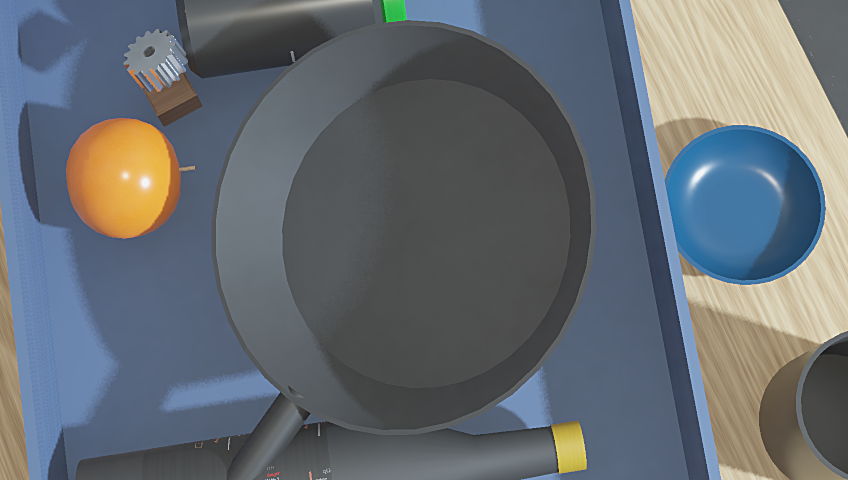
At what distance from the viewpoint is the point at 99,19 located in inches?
41.76

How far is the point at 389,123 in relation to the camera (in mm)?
965

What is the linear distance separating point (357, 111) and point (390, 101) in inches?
0.88

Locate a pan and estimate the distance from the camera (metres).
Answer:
(400, 233), 0.955 metres

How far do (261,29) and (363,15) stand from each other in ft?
0.211

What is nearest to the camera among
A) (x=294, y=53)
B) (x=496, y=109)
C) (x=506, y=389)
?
(x=506, y=389)

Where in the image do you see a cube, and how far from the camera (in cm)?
(174, 100), 101.9 cm

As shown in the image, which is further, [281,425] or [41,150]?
[41,150]

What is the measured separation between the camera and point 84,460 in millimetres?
954

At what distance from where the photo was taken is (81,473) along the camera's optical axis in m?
0.938

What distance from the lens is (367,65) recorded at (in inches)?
37.53

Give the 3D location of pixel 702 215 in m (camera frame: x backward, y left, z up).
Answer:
(-1.031, -0.181, 0.016)

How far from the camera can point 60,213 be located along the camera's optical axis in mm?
1035

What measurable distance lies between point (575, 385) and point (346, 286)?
164 mm

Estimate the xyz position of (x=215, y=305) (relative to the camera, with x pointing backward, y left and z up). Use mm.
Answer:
(-1022, 134, -42)

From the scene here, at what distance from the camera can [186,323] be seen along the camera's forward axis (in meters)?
1.020

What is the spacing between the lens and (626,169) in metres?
1.038

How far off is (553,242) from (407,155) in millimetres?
107

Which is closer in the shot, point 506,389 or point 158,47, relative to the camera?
point 506,389
